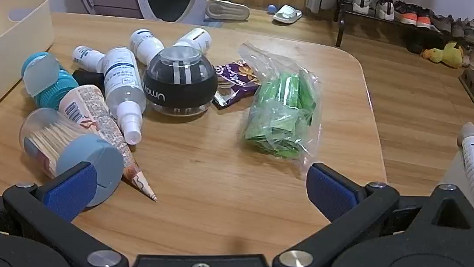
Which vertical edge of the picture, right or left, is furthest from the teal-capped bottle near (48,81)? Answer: right
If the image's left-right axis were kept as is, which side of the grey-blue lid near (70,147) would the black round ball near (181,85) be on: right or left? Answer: right
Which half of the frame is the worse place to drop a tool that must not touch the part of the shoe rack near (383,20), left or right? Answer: right
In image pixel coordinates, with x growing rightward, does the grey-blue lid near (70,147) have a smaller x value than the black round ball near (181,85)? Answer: yes
